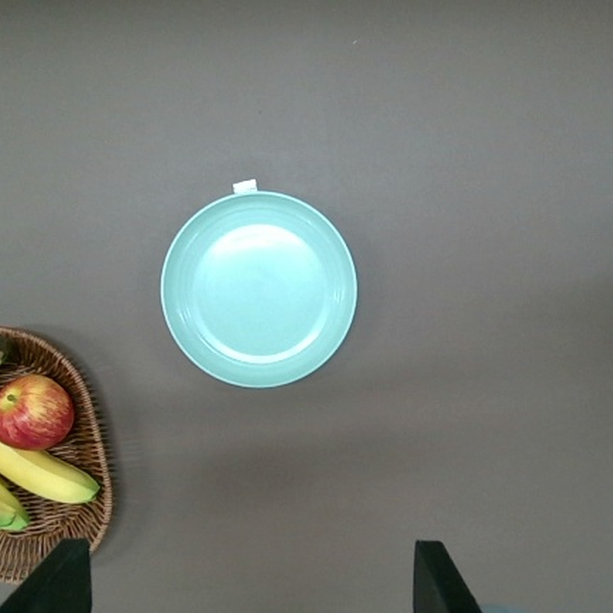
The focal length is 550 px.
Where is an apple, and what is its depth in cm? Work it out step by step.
Position in the image: (31, 410)
Edge pixels: (31, 375), (31, 449)
Apparent size = 449 − 375 = 74 px
Actual size ≈ 7.3 cm
Distance = focal length × actual size / apparent size = 550 × 7.3 / 74 = 54.3 cm
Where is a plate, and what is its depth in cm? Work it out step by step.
Position in the image: (257, 274)
Edge pixels: (189, 219), (327, 357)
Apparent size = √((327 − 189)² + (357 − 219)²) = 195 px
Actual size ≈ 19.6 cm
Distance = focal length × actual size / apparent size = 550 × 19.6 / 195 = 55.3 cm
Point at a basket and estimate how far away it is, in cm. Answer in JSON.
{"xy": [3, 557], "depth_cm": 59.1}
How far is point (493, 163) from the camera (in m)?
0.56
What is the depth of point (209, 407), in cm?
59.1
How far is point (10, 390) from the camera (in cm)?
53.2
